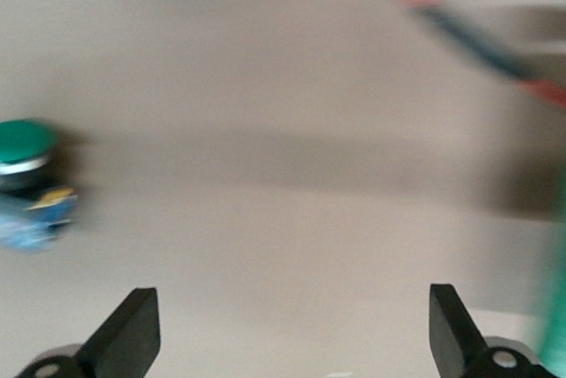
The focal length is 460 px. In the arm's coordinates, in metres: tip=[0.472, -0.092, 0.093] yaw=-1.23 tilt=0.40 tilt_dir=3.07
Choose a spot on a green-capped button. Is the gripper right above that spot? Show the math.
Green-capped button: at (20, 140)
Going straight down, the gripper lands at: (336, 155)
Offset right in the picture ≈ -0.182 m
Offset up in the picture ≈ 0.006 m
Picture right, in the arm's axes = (cos(yaw), sin(yaw)) = (cos(-1.23), sin(-1.23)) = (0.334, -0.942)
Picture up, in the arm's axes = (-sin(yaw), cos(yaw)) = (0.942, 0.334)
Move = offset right · picture right + offset up · picture up = -0.182 · (0.334, -0.942) + 0.006 · (0.942, 0.334) = (-0.055, 0.173) m
Target = tip + move = (0.472, -0.092) + (-0.055, 0.173) = (0.417, 0.081) m
Distance to move = √((-0.055)² + 0.173²) = 0.182 m
Lined up (within 0.02 m)? 0.182 ≥ 0.02, so no
